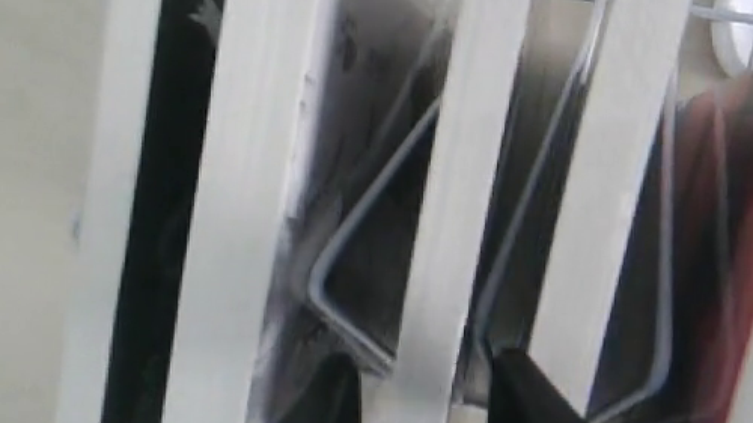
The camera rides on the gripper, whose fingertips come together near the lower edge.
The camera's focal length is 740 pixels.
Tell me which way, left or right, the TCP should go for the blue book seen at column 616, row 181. Right
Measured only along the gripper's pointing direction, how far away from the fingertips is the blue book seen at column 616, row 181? Around 1.6 centimeters
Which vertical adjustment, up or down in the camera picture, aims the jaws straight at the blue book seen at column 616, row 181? Up
